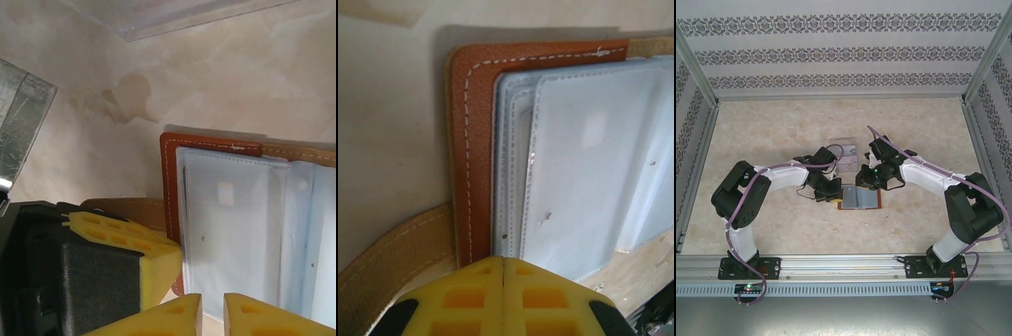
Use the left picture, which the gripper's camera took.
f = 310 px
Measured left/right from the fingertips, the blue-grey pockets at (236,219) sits 1.1 centimeters to the right.
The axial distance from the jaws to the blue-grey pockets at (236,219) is 5.6 centimeters.
